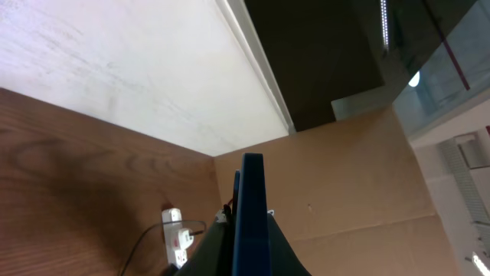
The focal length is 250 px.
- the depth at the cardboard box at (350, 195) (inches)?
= 35.9
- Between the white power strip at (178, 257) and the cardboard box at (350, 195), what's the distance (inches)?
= 24.7
